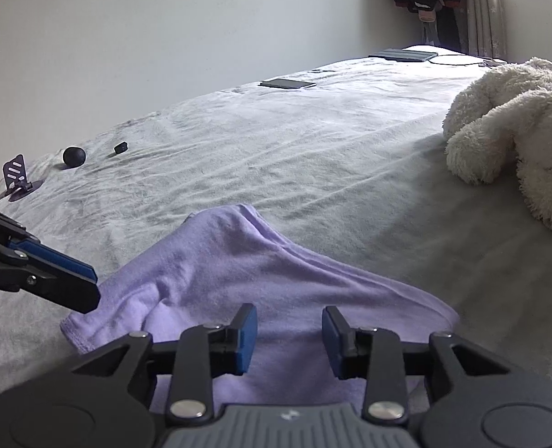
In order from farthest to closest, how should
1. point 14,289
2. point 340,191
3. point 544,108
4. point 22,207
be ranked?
point 22,207 → point 340,191 → point 544,108 → point 14,289

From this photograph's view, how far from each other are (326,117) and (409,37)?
2030 millimetres

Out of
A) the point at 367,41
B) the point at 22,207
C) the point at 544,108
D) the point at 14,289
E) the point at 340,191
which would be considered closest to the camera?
the point at 14,289

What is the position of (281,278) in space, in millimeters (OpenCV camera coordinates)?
(3, 32, 199)

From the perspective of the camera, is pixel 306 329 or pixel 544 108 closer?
pixel 306 329

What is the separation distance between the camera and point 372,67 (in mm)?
999

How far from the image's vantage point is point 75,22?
1.117 m

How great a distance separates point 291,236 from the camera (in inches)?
10.37

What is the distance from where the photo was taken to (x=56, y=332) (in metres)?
0.212

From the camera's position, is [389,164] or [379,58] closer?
[389,164]

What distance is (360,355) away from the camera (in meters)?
0.091

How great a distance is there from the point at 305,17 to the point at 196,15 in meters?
0.614

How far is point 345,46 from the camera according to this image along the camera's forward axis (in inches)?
71.76

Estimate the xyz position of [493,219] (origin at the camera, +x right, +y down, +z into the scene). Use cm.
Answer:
(17.4, -0.4, 23.2)

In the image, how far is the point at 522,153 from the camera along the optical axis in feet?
0.770

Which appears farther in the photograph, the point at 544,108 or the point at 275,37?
the point at 275,37

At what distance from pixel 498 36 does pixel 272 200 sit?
2.219 meters

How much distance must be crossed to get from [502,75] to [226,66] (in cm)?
149.3

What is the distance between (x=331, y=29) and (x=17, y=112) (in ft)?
5.641

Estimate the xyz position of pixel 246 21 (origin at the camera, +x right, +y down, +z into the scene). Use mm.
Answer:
(-157, -1031, 1506)

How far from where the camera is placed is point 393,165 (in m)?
0.338

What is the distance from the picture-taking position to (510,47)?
5.257 feet

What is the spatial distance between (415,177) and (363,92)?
1.524ft
